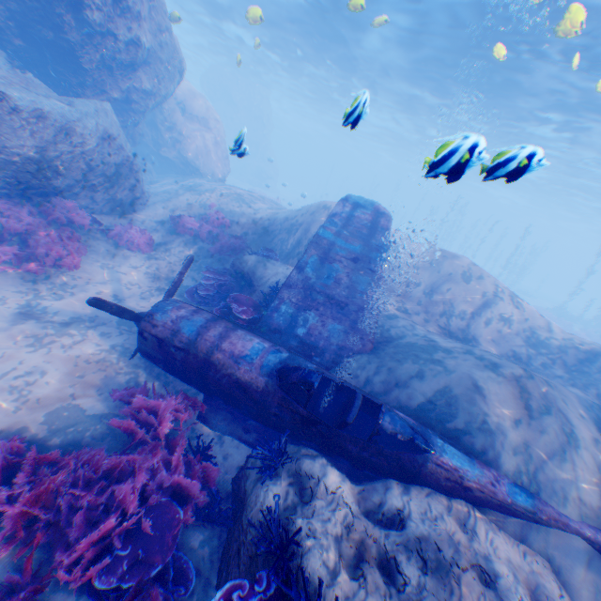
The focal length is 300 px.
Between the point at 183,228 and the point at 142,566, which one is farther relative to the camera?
the point at 183,228

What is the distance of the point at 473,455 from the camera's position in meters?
4.61

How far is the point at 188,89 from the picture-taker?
1975 centimetres

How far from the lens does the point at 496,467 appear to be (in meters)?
4.47

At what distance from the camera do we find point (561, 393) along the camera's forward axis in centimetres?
548

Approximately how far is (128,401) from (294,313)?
3.80m

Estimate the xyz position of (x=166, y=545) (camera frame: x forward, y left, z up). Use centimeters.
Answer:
(371, 165, -302)

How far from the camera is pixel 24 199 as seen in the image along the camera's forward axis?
867cm

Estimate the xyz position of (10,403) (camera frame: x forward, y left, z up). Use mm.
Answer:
(4746, 4576, -1624)

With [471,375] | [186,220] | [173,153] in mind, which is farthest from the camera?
[173,153]

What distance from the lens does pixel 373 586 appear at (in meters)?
2.97

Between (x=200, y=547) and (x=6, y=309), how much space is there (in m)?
6.05

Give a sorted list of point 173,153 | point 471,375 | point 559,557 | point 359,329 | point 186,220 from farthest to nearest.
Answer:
point 173,153, point 186,220, point 359,329, point 471,375, point 559,557

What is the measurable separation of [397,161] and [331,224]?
6225cm

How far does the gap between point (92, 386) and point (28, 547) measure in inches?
103

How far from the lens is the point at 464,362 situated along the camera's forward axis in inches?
228

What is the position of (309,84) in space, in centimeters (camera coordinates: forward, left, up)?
(3294, -98, 2373)

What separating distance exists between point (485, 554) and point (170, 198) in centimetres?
1564

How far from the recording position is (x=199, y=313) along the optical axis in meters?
6.03

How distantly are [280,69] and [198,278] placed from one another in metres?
32.1

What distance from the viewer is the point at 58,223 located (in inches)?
367

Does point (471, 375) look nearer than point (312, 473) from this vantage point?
No

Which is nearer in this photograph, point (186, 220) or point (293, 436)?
point (293, 436)
